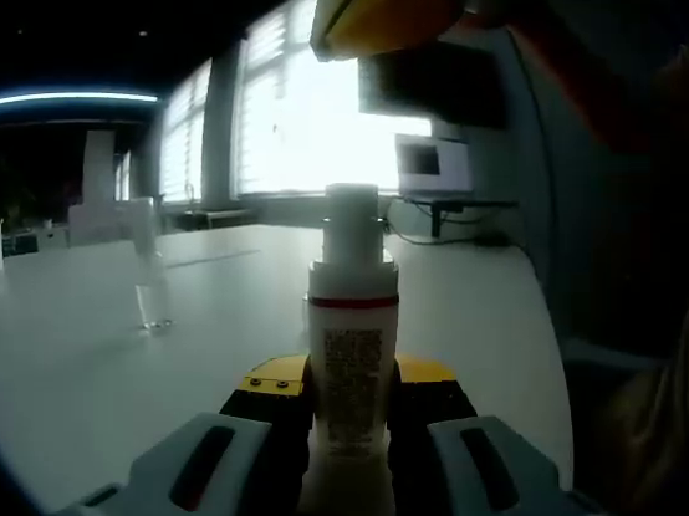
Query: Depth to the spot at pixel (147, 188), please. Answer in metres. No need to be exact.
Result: 3.33
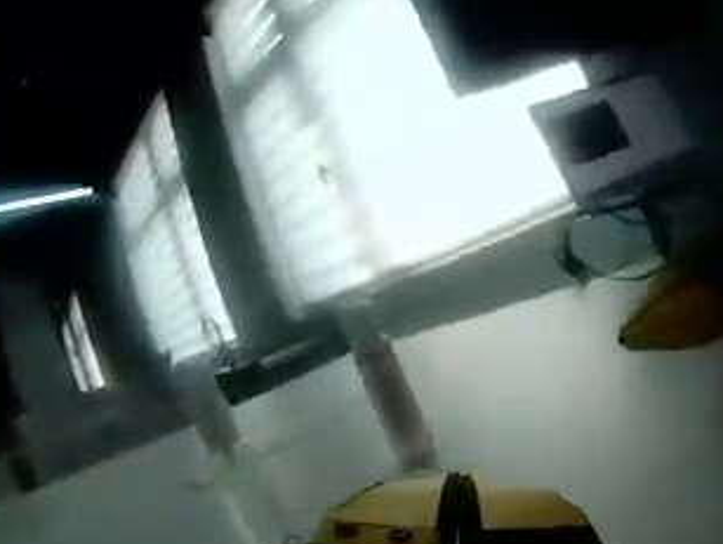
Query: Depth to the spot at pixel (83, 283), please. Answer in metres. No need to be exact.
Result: 4.70
